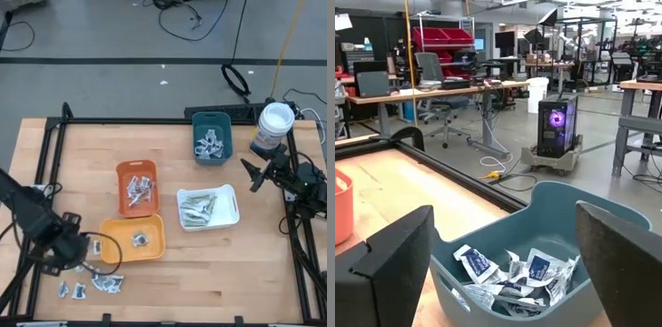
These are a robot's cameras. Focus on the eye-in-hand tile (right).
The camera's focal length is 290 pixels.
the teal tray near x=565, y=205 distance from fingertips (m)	0.28
